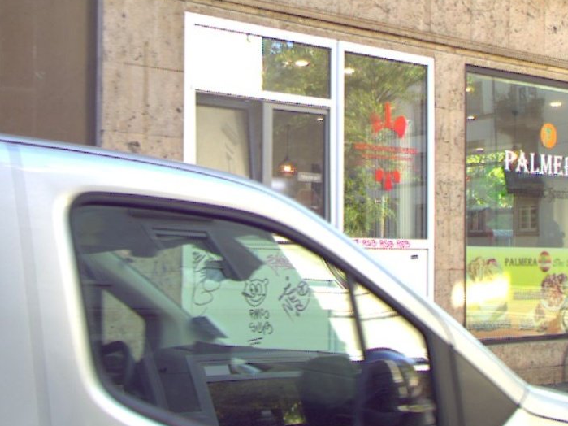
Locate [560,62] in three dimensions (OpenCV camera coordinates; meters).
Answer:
(3.06, -1.62, 9.49)

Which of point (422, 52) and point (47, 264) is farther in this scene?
point (422, 52)

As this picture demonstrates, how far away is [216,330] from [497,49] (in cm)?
631

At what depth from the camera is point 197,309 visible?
3404mm

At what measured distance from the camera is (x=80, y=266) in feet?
5.19

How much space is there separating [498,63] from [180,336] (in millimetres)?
6410

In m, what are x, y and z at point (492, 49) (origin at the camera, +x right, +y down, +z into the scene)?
(2.15, -1.64, 8.79)

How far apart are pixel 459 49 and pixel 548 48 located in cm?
137

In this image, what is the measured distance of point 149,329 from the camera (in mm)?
3271

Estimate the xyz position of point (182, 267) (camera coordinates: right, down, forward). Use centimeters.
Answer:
(-21, 11, 166)

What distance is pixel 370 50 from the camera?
7728 mm

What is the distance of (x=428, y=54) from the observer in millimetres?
8171

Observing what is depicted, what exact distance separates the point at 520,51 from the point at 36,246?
8330mm

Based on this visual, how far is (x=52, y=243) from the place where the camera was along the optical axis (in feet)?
5.12

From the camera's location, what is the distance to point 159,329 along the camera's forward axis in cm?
329

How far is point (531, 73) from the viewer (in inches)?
362

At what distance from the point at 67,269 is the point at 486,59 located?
779 cm

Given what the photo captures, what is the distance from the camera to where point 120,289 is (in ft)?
10.5

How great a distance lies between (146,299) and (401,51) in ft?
17.6
